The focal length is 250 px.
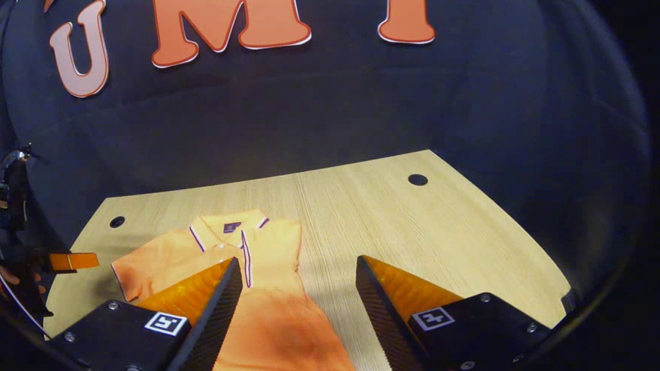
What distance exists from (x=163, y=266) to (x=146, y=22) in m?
0.566

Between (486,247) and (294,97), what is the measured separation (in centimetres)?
53.4

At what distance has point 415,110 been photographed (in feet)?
1.908

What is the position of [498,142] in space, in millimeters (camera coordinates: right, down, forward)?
(533, -128, 607)

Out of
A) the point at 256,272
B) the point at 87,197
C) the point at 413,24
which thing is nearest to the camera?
the point at 256,272

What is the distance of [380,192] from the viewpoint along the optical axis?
55.6 centimetres

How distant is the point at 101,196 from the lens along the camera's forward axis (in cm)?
52.2

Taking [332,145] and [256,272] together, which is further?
[332,145]

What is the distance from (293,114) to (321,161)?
17.0 cm

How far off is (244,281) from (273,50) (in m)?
0.483

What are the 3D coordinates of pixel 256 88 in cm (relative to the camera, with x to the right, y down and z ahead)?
(-15.0, -23.0, 45.1)

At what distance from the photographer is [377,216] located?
0.487 metres

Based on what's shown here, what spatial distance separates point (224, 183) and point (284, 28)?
0.466m

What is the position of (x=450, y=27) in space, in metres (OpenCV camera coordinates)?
(0.326, -0.421, 0.419)

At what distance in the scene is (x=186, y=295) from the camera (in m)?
0.092

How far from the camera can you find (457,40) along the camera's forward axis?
44.7cm

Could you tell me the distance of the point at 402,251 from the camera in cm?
40.4

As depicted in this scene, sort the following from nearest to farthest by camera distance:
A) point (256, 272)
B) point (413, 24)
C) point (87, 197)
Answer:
point (256, 272), point (413, 24), point (87, 197)

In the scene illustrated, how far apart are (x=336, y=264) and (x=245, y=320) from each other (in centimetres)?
18.0

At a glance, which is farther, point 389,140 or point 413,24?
point 389,140

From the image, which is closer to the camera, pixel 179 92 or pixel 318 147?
pixel 179 92

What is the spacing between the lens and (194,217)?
1.607ft

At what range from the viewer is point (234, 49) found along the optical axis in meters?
0.376
